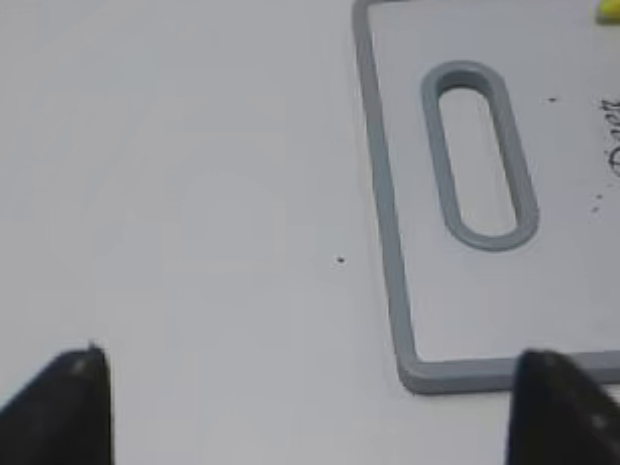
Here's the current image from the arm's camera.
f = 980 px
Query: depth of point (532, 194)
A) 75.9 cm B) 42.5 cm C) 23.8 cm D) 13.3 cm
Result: B
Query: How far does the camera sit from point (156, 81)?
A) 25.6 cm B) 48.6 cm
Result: B
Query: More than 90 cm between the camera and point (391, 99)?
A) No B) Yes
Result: A
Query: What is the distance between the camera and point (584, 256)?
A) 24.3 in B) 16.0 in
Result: B
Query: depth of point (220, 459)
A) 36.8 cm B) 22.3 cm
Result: A
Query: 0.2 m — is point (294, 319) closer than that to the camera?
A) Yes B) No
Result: B
